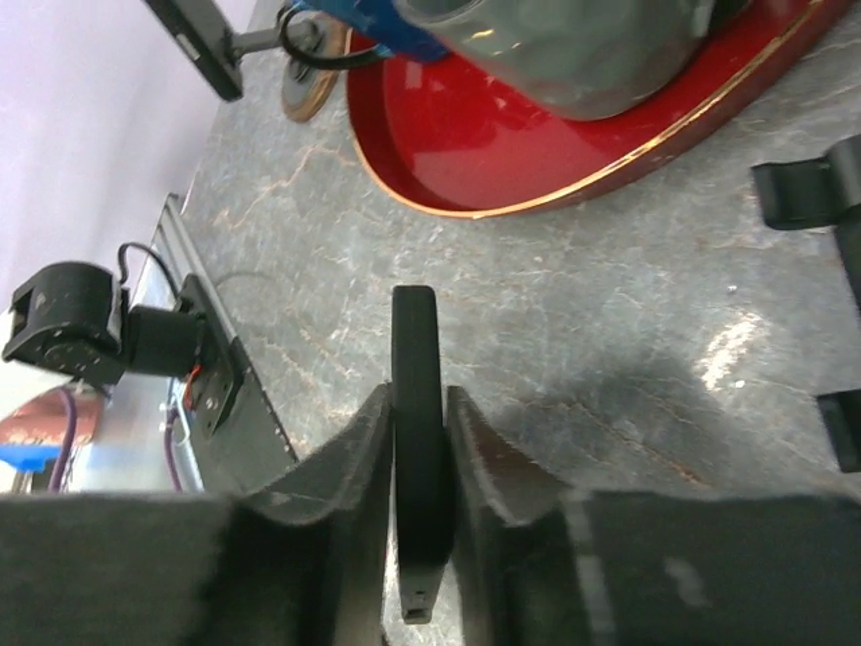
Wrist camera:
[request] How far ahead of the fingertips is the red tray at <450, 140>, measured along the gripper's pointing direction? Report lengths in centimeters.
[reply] 17.8
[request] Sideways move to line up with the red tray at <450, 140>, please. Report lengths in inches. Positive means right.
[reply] 0.6
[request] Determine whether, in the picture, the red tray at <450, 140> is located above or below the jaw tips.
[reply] above
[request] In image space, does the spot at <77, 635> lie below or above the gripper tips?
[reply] below
